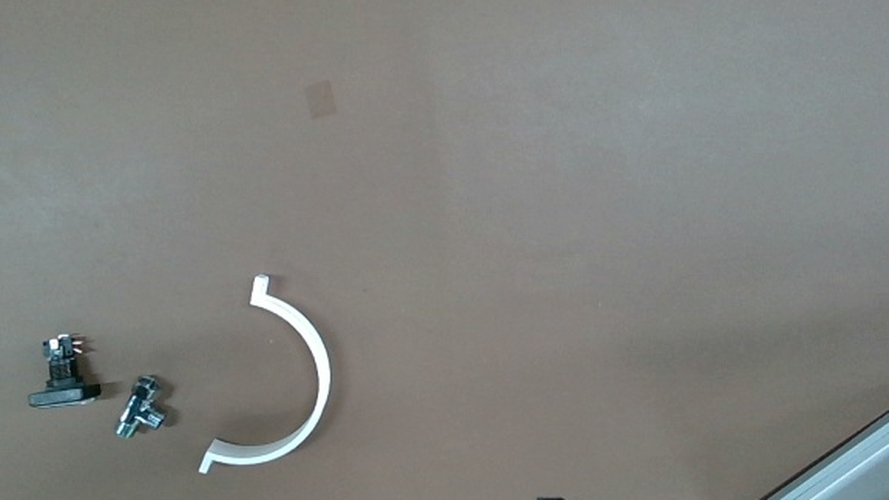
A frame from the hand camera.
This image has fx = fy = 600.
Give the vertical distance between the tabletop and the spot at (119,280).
It's 0.0 cm up.
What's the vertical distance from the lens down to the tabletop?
It's 54.5 cm up.
